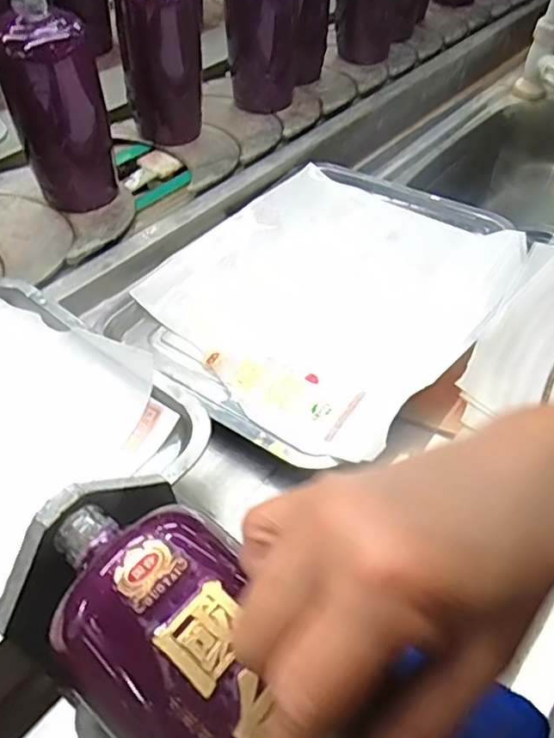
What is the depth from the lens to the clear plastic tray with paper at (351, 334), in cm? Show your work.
Edge pixels: (131, 296), (525, 237)
True span parallel to the image plane ≈ 36.3 cm
Span in pixels = sqrt((525 - 131)^2 + (296 - 237)^2) = 398 px
Focal length ≈ 590 px
Depth = focal length * true span / span in pixels = 590 * 36.3 / 398 = 53.8 cm
